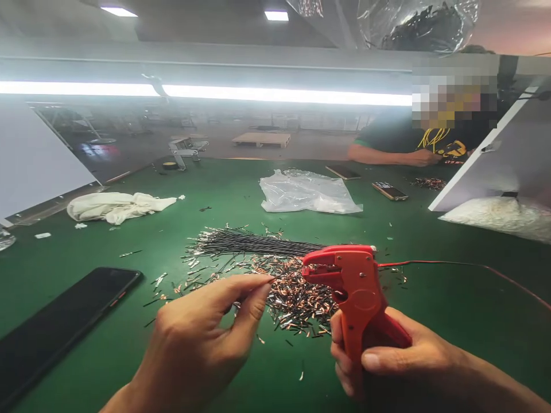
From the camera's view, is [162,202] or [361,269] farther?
[162,202]

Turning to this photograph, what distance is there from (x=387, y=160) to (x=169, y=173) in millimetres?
888

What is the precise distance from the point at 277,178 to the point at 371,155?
561 mm

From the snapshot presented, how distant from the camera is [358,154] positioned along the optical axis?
846 mm

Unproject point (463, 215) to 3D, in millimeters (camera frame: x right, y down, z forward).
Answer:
(444, 29, 378)

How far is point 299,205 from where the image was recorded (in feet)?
1.541

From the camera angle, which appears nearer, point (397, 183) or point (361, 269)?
point (361, 269)

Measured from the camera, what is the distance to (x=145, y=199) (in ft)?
1.596

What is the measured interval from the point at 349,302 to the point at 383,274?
17.6 cm

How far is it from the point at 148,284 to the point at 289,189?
381 millimetres

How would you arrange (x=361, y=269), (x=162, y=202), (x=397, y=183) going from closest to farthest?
(x=361, y=269) < (x=162, y=202) < (x=397, y=183)

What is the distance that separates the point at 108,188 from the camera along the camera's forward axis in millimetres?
627

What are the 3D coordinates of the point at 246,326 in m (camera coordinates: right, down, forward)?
(-0.020, 0.114, 0.135)

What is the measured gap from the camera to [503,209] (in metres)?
0.339

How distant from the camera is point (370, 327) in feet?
0.506

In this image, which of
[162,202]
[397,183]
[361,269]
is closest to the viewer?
[361,269]

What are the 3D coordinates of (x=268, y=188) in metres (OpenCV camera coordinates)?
(-0.015, -0.065, 0.498)

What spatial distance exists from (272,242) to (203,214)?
8.46 inches

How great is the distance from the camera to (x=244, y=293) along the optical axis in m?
0.147

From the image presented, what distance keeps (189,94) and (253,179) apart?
1.340ft

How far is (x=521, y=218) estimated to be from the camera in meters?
0.318

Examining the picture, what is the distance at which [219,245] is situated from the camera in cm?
36.5
